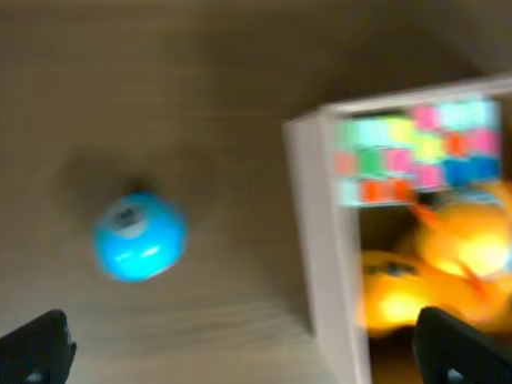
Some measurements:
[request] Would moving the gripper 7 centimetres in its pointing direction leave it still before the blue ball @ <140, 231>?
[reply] Yes
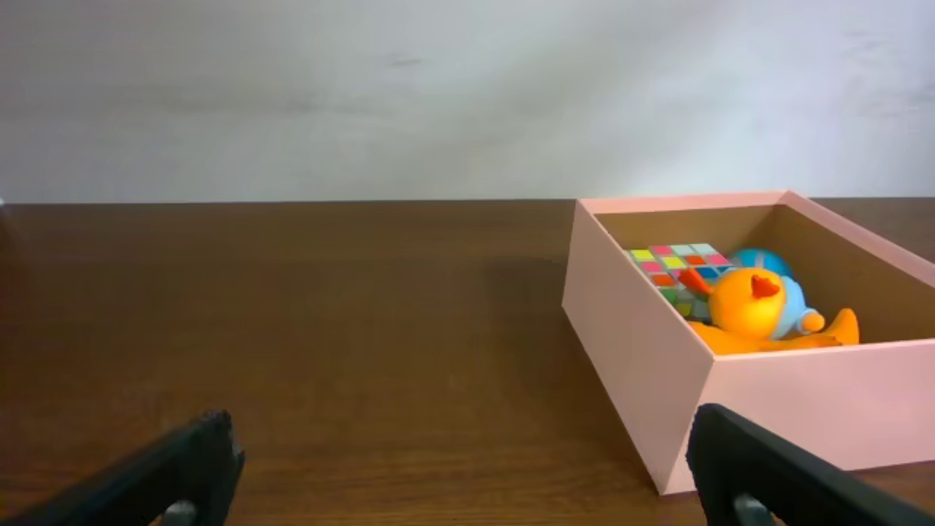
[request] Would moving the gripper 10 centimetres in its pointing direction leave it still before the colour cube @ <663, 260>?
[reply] Yes
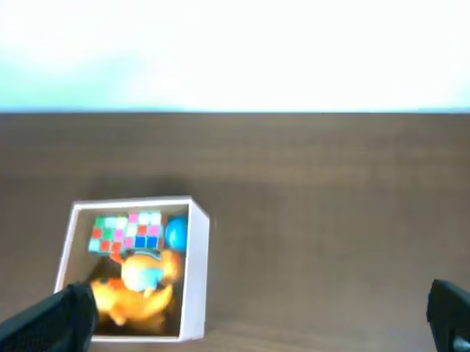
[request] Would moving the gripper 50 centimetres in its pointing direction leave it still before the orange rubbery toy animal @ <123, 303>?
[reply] No
